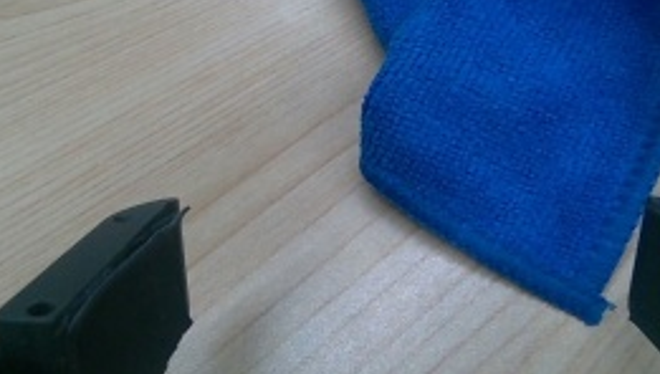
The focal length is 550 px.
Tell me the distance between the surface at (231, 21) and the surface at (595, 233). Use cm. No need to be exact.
12 centimeters
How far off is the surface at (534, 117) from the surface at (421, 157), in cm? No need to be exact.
3 centimeters
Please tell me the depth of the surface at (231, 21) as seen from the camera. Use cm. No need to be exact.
17 centimeters
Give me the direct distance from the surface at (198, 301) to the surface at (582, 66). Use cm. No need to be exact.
11 centimeters
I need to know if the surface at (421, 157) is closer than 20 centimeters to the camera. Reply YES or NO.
YES
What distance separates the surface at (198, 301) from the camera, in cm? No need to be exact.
12 centimeters
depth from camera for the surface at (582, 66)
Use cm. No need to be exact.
14 centimeters
